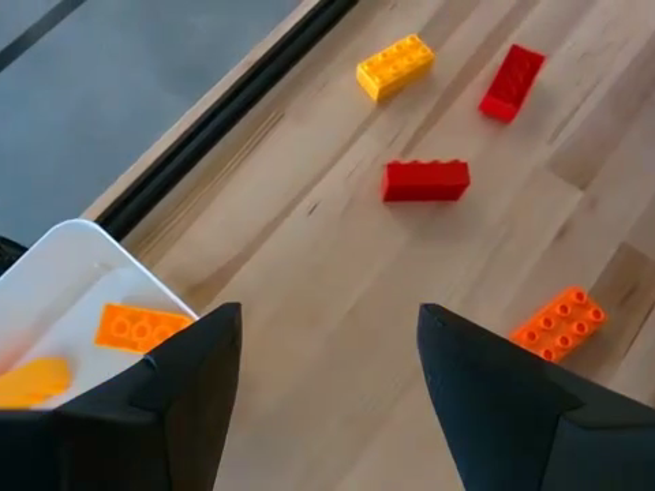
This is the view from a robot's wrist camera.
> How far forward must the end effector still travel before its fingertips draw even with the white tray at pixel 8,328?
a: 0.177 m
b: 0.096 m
a: 0.177 m
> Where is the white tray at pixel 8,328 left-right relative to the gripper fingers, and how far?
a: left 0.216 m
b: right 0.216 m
a: left 0.216 m
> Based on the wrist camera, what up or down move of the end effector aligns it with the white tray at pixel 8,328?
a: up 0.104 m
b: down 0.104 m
b: down 0.104 m
